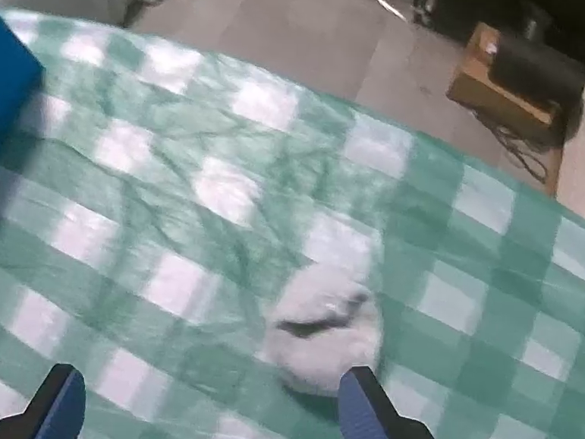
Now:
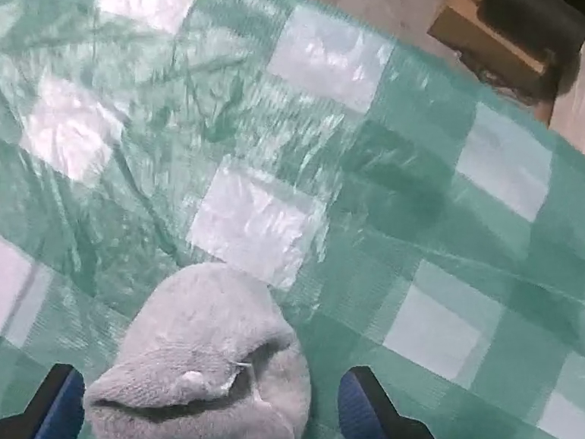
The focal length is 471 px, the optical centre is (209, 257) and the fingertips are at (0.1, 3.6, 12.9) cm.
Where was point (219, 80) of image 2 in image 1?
[315, 162]
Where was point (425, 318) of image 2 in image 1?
[442, 292]
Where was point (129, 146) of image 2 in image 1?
[265, 201]
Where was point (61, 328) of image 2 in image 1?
[227, 310]
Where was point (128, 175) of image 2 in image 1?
[266, 218]
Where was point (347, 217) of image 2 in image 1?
[393, 237]
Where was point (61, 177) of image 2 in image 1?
[224, 220]
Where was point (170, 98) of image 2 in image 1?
[287, 172]
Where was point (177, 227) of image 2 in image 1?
[297, 247]
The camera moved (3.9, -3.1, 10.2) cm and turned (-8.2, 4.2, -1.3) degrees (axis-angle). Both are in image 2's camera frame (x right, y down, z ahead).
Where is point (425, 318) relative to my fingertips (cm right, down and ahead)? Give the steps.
Same point in image 1: (442, 292)
Lens distortion: significant, but it mostly cancels in the depth
Corrected for the turn = (442, 292) rotated by (8.2, -4.2, 1.3) degrees = (400, 229)
Shift in y = 229 - 318 = -89 px
Pixels from centre = 229 - 257 = -28 px
Depth = (focal length * move down - pixels from centre * move ahead) / shift = (471 * (-3.1) - (-28) * 10.2) / (-89) = (-1460.1 - (-285.6)) / (-89) = -1174.5 / (-89) = 13.2 cm
Right of the camera: about 6.5 cm
Down from the camera: about 1.9 cm
From the fingertips = (right, down, depth) - fingertips = (6.5, 1.9, 13.2) - (0.1, 3.6, 12.9) = (6.4, -1.7, 0.3) cm
Would closing now pinch that exact spot? no
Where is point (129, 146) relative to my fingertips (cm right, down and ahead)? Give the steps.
Same point in image 1: (265, 201)
Lens distortion: small
Corrected for the turn = (265, 201) rotated by (8.2, -4.2, 1.3) degrees = (233, 132)
Shift in x = 233 - 129 = 104 px
Pixels from centre = 233 - 209 = 24 px
Depth = (focal length * move right - pixels from centre * move ahead) / shift = (471 * 3.9 - 24 * 10.2) / 104 = (1836.9 - 244.8) / 104 = 1592.1 / 104 = 15.3 cm
Right of the camera = (x - centre x) * depth / focal length = (129 - 209) * 15.3 / 471 = -2.6 cm
Down from the camera = (y - centre y) * depth / focal length = (146 - 257) * 15.3 / 471 = -3.6 cm
From the fingertips = (right, down, depth) - fingertips = (-2.6, -3.6, 15.3) - (0.1, 3.6, 12.9) = (-2.7, -7.2, 2.4) cm
Would closing now pinch that exact spot? no
